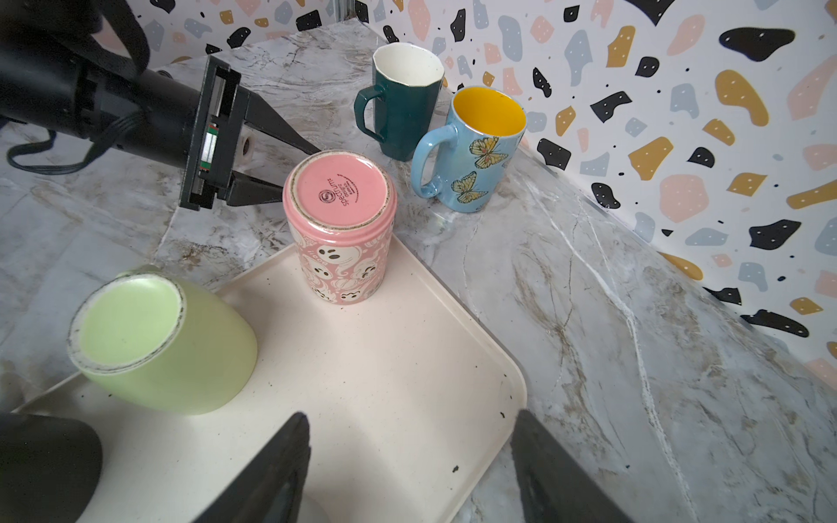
1. What left-right shift would put the TCP in line with the blue butterfly mug seen at x=478, y=140 in m? Roughly is fine.
0.07 m to the right
2. The pale green mug seen at x=158, y=342, left of the hand or right of it?
left
3. How much up-down offset separates the blue butterfly mug seen at x=478, y=140 from the TCP's approach line in the tool frame in m? Roughly is fine.
0.05 m up
4. Distance between end-effector fingertips and the cream plastic tray seen at x=408, y=387 in m? Roughly is fine.
about 0.19 m
